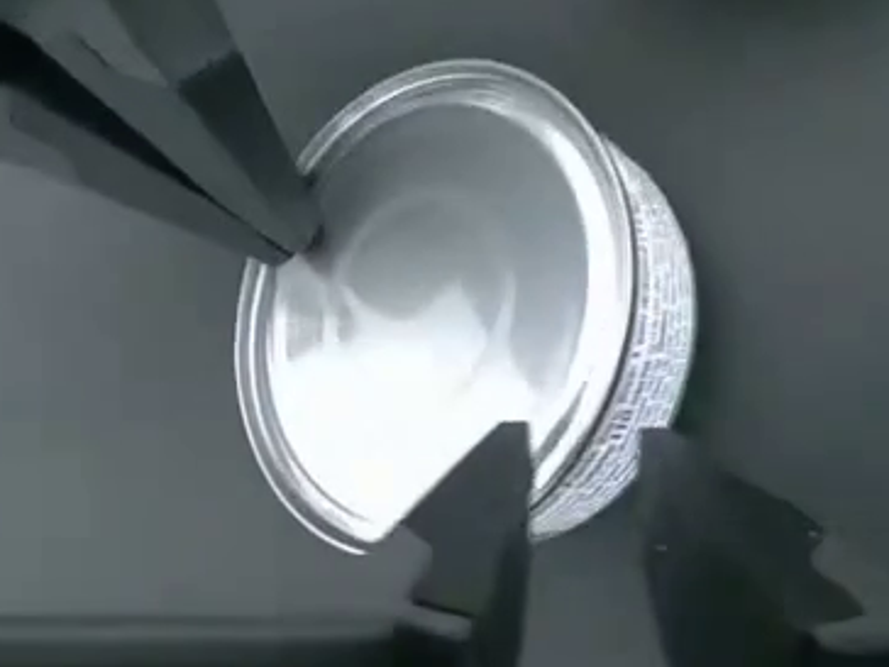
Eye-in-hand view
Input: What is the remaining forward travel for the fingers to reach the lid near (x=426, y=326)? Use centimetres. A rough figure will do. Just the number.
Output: 4
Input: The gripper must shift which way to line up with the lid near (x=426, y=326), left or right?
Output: left
